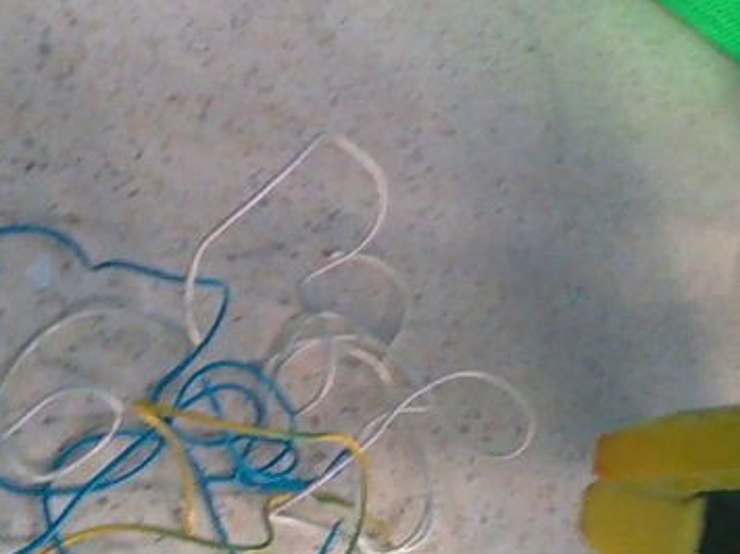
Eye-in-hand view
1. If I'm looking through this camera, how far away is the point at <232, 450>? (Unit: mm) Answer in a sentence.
Along the camera's viewing axis, the point at <232, 450> is 253 millimeters out.
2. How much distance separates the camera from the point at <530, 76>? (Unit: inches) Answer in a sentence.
The depth of the point at <530, 76> is 16.2 inches.
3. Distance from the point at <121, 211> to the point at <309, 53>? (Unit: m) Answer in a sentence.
The vector from the point at <309, 53> to the point at <121, 211> has a length of 0.109 meters.
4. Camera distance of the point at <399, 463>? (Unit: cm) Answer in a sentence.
The z-distance from the camera to the point at <399, 463> is 29.5 centimeters.
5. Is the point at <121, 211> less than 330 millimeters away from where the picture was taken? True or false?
True
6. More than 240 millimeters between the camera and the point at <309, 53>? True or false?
True
